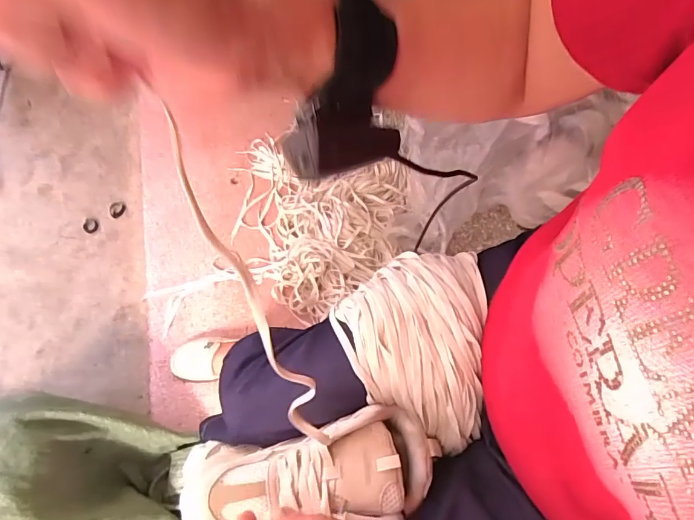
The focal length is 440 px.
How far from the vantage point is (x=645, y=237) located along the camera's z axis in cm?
16.1

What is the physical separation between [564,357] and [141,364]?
87.5 cm

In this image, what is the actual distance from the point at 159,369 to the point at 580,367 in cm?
84.6

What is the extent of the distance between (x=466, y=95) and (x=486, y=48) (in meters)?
0.028

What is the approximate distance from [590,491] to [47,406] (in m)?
0.712

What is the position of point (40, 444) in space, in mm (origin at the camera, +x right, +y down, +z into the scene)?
(-421, 255, 614)

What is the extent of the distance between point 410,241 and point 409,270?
503 millimetres

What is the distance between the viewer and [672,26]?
198 millimetres

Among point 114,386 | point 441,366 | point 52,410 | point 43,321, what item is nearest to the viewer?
point 441,366

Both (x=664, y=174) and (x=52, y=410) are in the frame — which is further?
(x=52, y=410)

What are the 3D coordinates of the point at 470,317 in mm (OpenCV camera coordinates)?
(115, 54, 399)

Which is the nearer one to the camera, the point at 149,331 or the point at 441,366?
the point at 441,366

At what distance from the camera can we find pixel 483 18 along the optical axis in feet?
0.814

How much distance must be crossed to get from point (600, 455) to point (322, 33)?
0.245 meters

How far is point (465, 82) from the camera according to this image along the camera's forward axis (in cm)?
26.7

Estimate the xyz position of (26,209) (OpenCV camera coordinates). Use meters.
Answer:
(-0.757, -0.119, 1.075)

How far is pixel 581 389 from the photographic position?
8.39 inches

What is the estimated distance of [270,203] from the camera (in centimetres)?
102.4

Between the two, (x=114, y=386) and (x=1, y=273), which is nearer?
(x=114, y=386)

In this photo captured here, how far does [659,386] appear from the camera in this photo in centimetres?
15.5

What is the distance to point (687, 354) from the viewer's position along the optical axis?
14.8 cm

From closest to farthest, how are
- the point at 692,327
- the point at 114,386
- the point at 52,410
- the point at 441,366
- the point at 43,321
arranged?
1. the point at 692,327
2. the point at 441,366
3. the point at 52,410
4. the point at 114,386
5. the point at 43,321

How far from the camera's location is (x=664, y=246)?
0.509ft
